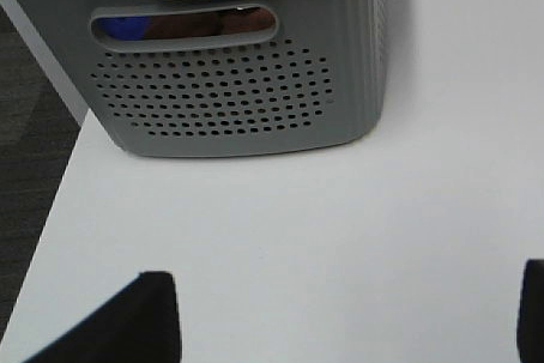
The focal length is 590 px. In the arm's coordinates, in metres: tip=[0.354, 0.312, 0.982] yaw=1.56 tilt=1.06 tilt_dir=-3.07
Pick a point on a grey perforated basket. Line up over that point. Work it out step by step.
Grey perforated basket: at (236, 94)
Going straight down, the gripper lands: below the image
Error right in the image ≈ -0.096 m
Error up in the image ≈ 0.247 m
Image right, in the arm's axes = (cos(yaw), sin(yaw)) = (cos(1.56), sin(1.56)) = (0.011, 1.000)
Image up, in the arm's axes = (-sin(yaw), cos(yaw)) = (-1.000, 0.011)
Move = error right · image right + error up · image up = -0.096 · (0.011, 1.000) + 0.247 · (-1.000, 0.011) = (-0.248, -0.093) m
Target = tip + move = (0.354, 0.312) + (-0.248, -0.093) = (0.106, 0.219) m
Length of the move = √((-0.248)² + (-0.093)²) = 0.265 m
Already lined up (within 0.02 m)? 0.265 ≥ 0.02, so no
